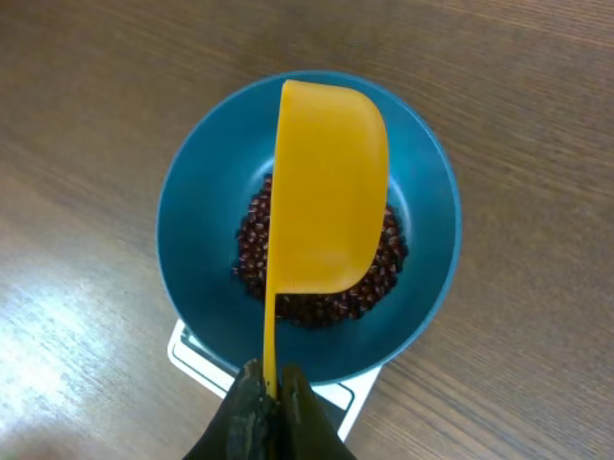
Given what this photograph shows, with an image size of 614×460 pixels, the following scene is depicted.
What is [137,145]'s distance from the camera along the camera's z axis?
15.01 inches

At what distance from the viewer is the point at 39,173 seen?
1.356ft

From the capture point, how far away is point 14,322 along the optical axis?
0.401 meters

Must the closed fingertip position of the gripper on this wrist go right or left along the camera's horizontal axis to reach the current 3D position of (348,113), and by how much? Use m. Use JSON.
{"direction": "right", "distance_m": 0.018}

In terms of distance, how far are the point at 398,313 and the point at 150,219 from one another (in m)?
0.238

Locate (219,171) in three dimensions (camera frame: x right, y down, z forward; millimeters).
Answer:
(-59, -39, 274)

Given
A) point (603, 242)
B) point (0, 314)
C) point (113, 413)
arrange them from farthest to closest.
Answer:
1. point (0, 314)
2. point (113, 413)
3. point (603, 242)

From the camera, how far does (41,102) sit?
42.4cm

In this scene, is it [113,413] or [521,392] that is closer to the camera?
[521,392]

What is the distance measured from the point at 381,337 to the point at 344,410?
8.1 centimetres

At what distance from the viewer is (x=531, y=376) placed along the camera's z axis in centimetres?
27.5

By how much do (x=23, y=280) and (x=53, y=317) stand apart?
5.6 cm

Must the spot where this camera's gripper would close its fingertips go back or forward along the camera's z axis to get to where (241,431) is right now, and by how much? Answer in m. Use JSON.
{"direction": "back", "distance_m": 0.033}

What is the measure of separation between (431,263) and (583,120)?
15.6cm

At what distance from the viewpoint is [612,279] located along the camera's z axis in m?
0.269

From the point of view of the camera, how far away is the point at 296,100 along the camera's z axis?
4.17 inches

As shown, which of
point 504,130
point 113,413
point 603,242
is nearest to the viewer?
point 603,242

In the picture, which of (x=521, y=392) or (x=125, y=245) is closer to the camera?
(x=521, y=392)

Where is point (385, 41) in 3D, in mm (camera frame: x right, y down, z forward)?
(61, -147, 327)

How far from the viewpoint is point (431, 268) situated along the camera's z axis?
22.6cm

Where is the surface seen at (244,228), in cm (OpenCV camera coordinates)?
(-4.4, -0.1, 29.1)

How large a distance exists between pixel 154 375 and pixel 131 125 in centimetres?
23.2

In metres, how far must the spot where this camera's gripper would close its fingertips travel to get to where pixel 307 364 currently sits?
0.143

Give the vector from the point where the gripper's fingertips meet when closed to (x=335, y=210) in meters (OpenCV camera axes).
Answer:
(0.014, -0.040, 0.011)

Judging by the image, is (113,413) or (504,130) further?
(113,413)

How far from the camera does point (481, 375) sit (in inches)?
11.12

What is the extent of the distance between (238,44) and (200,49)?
39 mm
